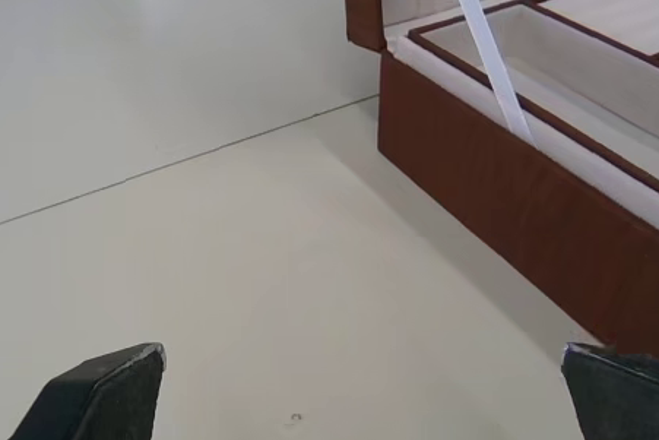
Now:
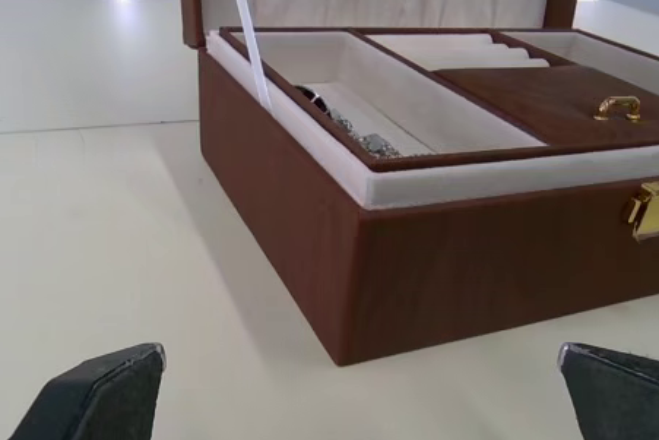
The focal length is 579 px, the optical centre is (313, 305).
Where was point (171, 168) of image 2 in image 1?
[362, 175]
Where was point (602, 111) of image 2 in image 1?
out of view
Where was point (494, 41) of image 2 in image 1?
out of view
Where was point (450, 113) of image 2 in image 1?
out of view
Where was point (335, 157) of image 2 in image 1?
out of view
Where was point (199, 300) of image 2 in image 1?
[488, 332]
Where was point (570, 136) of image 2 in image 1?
out of view
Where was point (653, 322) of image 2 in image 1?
out of view
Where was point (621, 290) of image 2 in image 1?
out of view
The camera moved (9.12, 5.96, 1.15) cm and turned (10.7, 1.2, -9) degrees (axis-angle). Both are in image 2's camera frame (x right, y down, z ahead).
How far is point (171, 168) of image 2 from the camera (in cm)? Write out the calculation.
Match in image 1: (362, 175)
Lens distortion: small
Corrected for the turn = (362, 175) rotated by (-10.7, -1.2, 9) degrees = (360, 293)
Parallax in x = 360 − 171 = 189 px
Pixels from centre = 360 − 313 = 47 px
Depth = (focal length × move right − pixels from centre × move ahead) ÷ parallax = (579 × 9.12 − 47 × 1.15) ÷ 189 = (5280.48 − 54.05) ÷ 189 = 5226.43 ÷ 189 = 27.7 cm
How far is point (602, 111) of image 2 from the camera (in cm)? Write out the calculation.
Match in image 1: out of view, so can't triangulate
Depth by eye ≈ 19.2 cm
